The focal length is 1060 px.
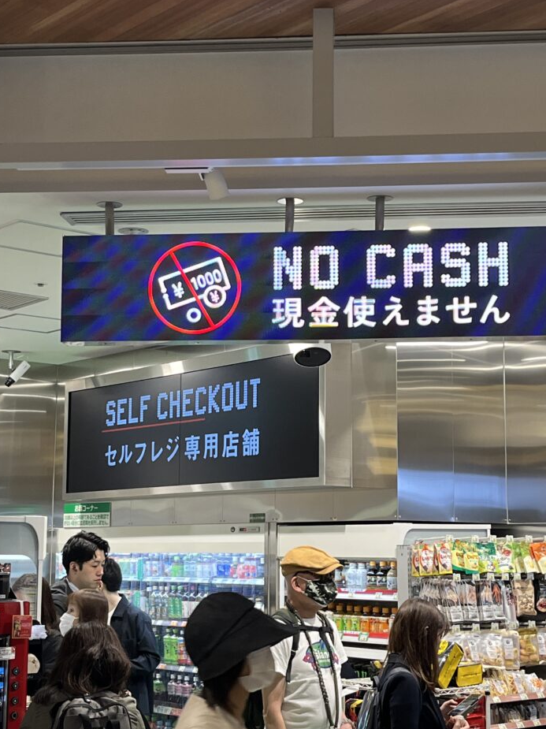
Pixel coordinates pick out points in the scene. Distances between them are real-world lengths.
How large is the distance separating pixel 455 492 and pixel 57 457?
15.4ft

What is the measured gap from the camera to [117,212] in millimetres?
5266

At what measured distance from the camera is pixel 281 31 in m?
4.13

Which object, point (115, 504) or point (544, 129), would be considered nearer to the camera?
point (544, 129)

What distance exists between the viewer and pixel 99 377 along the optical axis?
9.15 m

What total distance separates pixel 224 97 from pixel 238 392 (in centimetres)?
400

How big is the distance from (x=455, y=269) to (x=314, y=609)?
6.64ft

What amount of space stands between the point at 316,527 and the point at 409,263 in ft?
13.7

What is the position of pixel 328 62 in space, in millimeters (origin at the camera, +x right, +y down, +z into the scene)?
(197, -1077, 3811)

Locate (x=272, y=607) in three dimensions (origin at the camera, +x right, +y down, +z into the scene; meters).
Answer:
(-0.01, 1.78, 7.79)

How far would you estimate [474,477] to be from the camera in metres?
8.15

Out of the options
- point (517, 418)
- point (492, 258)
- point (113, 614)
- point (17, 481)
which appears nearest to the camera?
point (492, 258)

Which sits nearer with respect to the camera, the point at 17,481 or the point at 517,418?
the point at 517,418

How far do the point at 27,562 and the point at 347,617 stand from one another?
2.36 metres

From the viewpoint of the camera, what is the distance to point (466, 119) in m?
4.17

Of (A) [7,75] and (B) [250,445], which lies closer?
(A) [7,75]

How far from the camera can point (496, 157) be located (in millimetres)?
3682

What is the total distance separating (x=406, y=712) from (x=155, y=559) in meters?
5.06

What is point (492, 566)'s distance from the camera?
715cm

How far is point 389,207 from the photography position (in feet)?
16.7

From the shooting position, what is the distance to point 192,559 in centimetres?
883

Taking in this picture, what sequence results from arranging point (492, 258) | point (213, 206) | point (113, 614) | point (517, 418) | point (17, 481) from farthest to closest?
point (17, 481) → point (517, 418) → point (113, 614) → point (213, 206) → point (492, 258)

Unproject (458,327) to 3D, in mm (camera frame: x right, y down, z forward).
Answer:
(691, -138, 3975)
